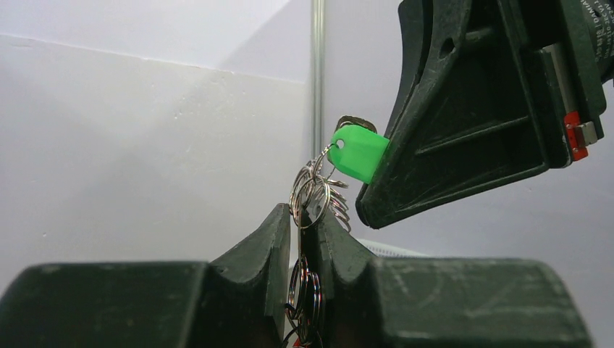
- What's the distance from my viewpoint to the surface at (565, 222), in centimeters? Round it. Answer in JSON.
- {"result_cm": 61}
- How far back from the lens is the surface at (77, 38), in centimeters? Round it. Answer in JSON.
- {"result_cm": 58}
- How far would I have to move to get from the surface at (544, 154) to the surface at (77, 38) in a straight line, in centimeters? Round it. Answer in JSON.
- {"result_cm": 73}
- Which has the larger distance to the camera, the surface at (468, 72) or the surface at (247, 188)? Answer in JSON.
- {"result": "surface at (247, 188)"}
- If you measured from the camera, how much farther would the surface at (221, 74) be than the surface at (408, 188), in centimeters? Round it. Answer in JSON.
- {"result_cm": 65}
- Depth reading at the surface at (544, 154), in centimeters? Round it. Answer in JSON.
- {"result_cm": 13}
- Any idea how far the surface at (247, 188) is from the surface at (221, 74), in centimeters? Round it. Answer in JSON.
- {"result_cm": 31}
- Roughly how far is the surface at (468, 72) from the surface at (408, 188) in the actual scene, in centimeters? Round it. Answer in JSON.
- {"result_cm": 6}
